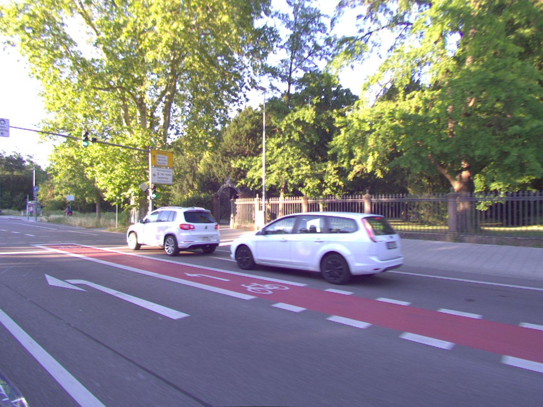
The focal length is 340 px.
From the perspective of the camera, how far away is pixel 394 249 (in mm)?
7037

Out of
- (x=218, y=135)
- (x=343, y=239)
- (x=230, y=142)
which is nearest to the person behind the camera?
(x=343, y=239)

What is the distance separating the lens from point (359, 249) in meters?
6.75

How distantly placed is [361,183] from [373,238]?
33.7m

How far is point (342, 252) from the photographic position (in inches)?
271

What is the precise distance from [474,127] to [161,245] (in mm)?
13139

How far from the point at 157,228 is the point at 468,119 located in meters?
13.8

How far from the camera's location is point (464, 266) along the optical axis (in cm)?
997

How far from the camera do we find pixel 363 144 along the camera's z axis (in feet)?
53.7

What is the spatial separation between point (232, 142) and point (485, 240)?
3387 cm

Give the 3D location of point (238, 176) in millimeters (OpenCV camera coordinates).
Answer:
(-4234, -3251, 42292)

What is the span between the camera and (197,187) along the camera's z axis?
173 feet

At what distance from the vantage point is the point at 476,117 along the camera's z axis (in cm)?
1490

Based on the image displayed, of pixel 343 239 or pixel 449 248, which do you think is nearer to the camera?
pixel 343 239

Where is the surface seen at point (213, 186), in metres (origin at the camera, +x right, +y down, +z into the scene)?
(-7.50, -2.18, 43.72)

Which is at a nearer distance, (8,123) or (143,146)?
(8,123)

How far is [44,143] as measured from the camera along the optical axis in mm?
27893

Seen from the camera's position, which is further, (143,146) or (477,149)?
(143,146)

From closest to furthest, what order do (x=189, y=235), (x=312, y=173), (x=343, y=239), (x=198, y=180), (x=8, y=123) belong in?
1. (x=343, y=239)
2. (x=189, y=235)
3. (x=8, y=123)
4. (x=312, y=173)
5. (x=198, y=180)

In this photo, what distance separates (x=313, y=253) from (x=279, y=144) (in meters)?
16.7

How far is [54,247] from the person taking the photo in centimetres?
1396

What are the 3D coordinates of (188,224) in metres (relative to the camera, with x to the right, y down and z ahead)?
(-2.75, 0.66, 11.05)

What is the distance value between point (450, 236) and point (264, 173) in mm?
10650
